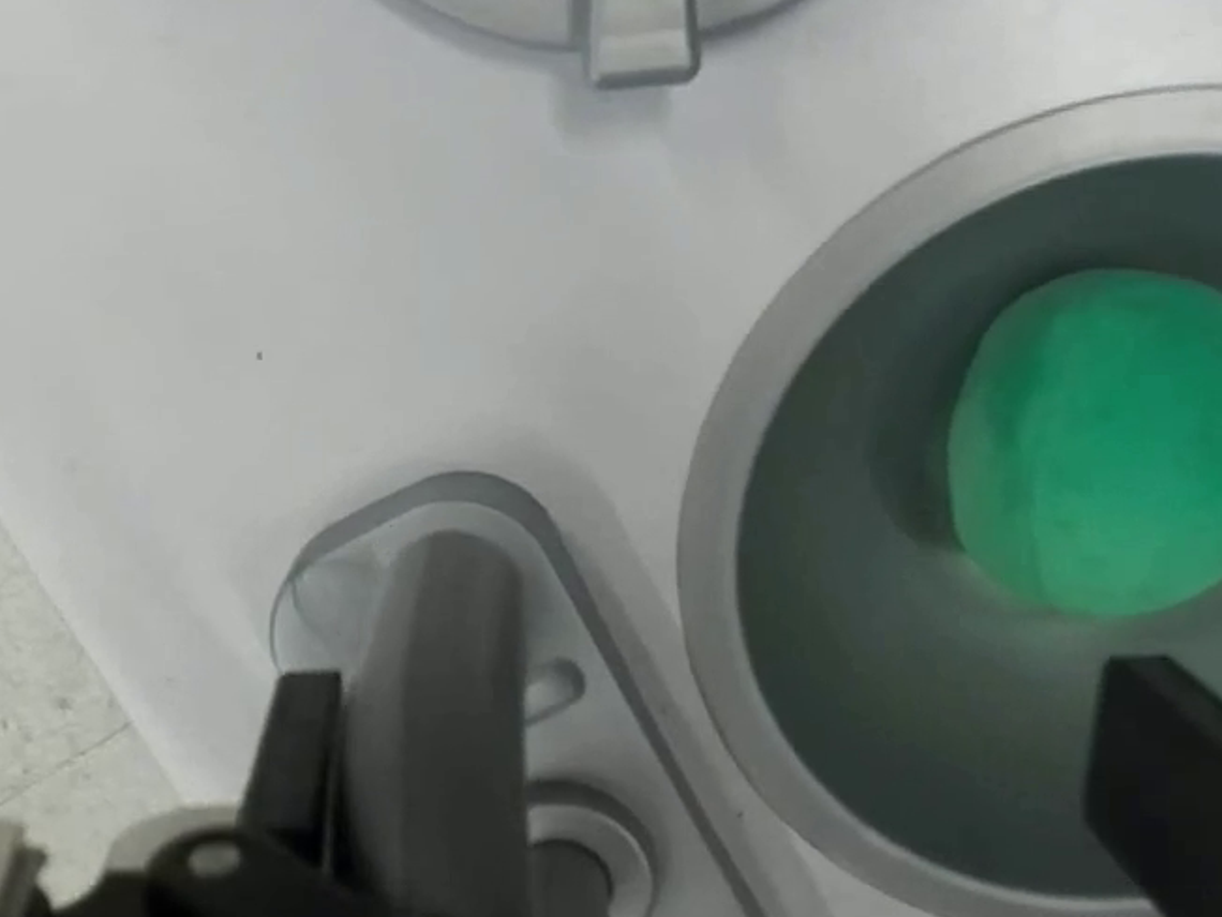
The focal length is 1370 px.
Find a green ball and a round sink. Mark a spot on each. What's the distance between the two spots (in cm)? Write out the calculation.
Green ball: at (1127, 437), depth ~ 27.5 cm
Round sink: at (715, 550), depth ~ 28.4 cm
Gap across the image ~ 8.4 cm
Depth gap = 28.4 - 27.5 = 0.9 cm
Distance = sqrt(gap across the image**2 + depth gap**2) = sqrt(8.4**2 + 0.9**2) = 8.4 cm
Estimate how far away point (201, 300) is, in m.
0.283
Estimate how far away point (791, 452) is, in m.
0.280
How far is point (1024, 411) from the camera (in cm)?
27.9
